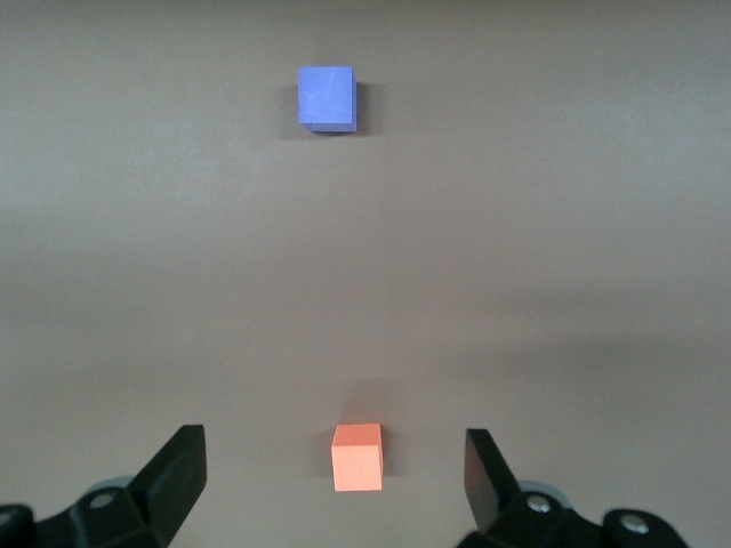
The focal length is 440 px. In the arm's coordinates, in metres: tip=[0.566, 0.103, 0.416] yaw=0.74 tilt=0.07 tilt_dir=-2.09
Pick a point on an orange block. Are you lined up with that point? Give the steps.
Orange block: at (356, 448)
Spot straight below the gripper: (377, 277)
Gap right in the picture ~ -0.027 m
Gap up in the picture ~ -0.212 m
Picture right, in the arm's axes = (cos(yaw), sin(yaw)) = (cos(0.74), sin(0.74)) = (0.738, 0.674)
Picture up, in the arm's axes = (-sin(yaw), cos(yaw)) = (-0.674, 0.738)
Move = gap right * picture right + gap up * picture up = -0.027 * (0.738, 0.674) + (-0.212) * (-0.674, 0.738) = (0.123, -0.175) m
Goal = tip + move = (0.566, 0.103) + (0.123, -0.175) = (0.689, -0.072) m
Distance to move = sqrt(0.123**2 + (-0.175)**2) = 0.214 m
Lined up (within 0.02 m)? 0.214 >= 0.02, so no
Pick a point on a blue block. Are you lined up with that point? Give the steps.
Blue block: at (328, 105)
Spot straight below the gripper: (377, 277)
Gap right in the picture ~ -0.050 m
Gap up in the picture ~ 0.202 m
Picture right, in the arm's axes = (cos(yaw), sin(yaw)) = (cos(0.74), sin(0.74)) = (0.738, 0.674)
Picture up, in the arm's axes = (-sin(yaw), cos(yaw)) = (-0.674, 0.738)
Move = gap right * picture right + gap up * picture up = -0.050 * (0.738, 0.674) + 0.202 * (-0.674, 0.738) = (-0.173, 0.115) m
Goal = tip + move = (0.566, 0.103) + (-0.173, 0.115) = (0.393, 0.218) m
Distance to move = sqrt((-0.173)**2 + 0.115**2) = 0.208 m
Lined up (within 0.02 m)? 0.208 >= 0.02, so no
